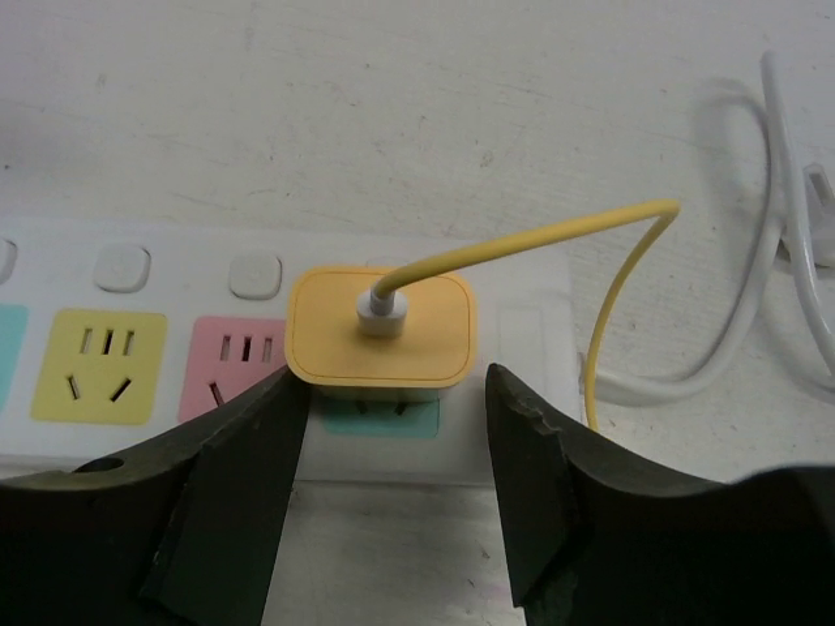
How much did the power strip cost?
The photo can't show what the power strip cost.
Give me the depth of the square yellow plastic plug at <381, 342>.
112 mm.
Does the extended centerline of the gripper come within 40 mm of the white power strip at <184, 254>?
No.
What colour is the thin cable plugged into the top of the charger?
The thin cable is yellow.
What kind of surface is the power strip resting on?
It is resting on a flat, whitish surface with some scuffs and marks.
